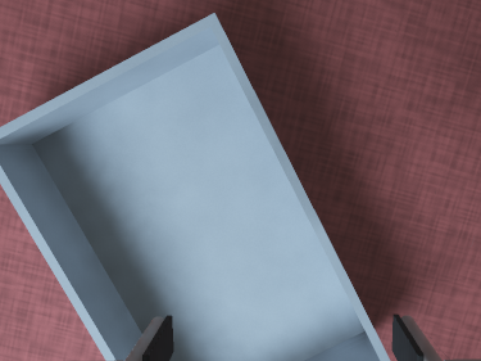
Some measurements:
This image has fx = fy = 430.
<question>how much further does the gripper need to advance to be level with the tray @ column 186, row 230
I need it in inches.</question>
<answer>Looks like 3.2 inches.</answer>
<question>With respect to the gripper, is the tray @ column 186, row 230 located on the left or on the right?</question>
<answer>I'd say left.</answer>
